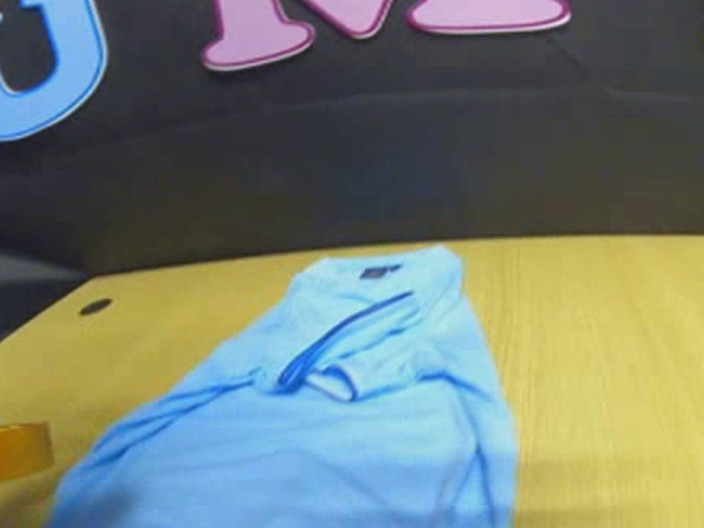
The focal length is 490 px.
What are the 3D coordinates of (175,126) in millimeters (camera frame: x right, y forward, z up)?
(-234, 584, 218)

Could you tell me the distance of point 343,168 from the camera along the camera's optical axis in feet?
1.973

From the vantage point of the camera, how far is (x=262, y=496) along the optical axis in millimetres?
265

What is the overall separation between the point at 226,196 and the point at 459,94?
34.0 centimetres

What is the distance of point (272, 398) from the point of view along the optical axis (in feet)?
1.217

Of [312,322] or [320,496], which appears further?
[312,322]

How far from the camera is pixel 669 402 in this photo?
0.879 ft

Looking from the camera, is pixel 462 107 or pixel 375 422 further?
pixel 462 107

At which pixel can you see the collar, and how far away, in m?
[372, 272], 0.571 m

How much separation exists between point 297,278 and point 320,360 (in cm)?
21.3

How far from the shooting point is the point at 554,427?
275 millimetres

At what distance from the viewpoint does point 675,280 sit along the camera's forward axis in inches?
17.07

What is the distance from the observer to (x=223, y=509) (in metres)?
0.258

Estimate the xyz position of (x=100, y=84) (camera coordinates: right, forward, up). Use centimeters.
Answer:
(-34.5, 53.7, 30.4)

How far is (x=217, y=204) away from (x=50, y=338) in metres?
0.339

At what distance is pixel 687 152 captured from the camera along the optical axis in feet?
1.536

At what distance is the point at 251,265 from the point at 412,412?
43.9cm

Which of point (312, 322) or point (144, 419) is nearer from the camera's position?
point (144, 419)
